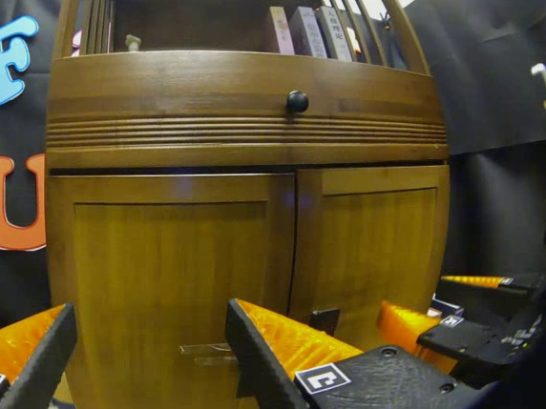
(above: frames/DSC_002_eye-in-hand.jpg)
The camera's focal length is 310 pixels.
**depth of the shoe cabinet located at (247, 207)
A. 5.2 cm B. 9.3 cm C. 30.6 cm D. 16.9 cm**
C

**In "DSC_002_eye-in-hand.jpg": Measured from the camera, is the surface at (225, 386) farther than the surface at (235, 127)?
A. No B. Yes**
B

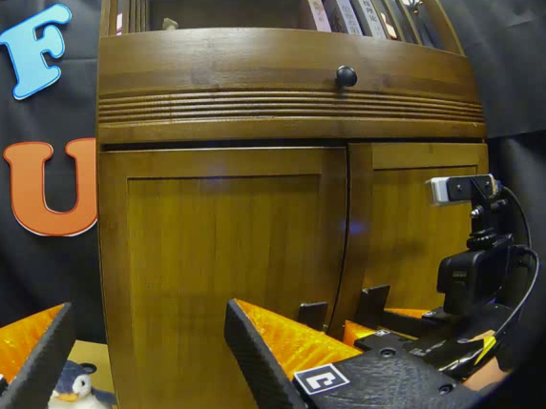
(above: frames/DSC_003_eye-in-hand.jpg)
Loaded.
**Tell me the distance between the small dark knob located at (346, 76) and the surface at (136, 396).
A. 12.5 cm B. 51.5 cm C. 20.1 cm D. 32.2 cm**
B

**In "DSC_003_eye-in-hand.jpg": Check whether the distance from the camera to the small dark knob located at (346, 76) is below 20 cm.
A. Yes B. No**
B

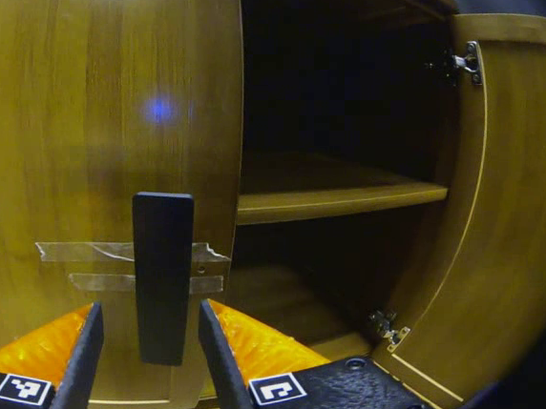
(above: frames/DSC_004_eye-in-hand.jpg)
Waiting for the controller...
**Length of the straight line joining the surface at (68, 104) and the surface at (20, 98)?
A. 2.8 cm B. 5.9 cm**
A

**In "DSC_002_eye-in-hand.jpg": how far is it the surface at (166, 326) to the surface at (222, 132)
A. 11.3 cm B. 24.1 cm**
B

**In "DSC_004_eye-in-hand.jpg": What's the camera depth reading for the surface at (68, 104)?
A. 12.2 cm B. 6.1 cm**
A

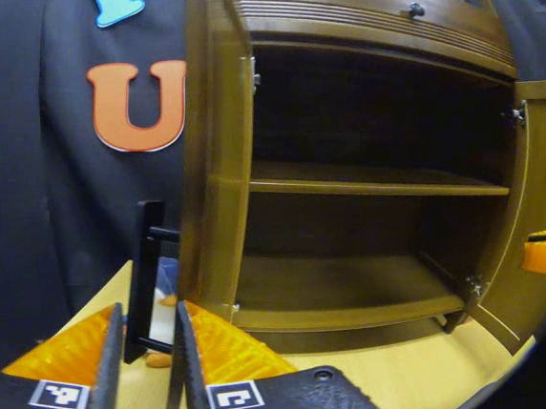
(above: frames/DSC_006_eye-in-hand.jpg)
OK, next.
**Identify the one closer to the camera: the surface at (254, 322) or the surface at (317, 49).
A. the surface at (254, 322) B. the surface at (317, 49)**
B

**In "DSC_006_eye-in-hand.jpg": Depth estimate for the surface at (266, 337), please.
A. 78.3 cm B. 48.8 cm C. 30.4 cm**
B

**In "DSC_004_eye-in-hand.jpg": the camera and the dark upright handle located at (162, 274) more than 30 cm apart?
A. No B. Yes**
A

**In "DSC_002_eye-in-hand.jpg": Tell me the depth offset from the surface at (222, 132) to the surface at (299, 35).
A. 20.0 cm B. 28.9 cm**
B

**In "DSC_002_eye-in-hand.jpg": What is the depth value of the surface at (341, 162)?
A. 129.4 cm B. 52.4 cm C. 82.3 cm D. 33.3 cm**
D

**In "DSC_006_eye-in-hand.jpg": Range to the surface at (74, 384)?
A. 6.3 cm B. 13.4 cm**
A

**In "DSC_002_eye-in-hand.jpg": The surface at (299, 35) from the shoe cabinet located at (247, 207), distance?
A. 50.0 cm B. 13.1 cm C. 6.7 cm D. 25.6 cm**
A

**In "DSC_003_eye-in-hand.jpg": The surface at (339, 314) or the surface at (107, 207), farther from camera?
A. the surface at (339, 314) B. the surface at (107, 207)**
A

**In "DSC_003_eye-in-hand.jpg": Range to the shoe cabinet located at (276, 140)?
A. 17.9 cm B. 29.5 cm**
B

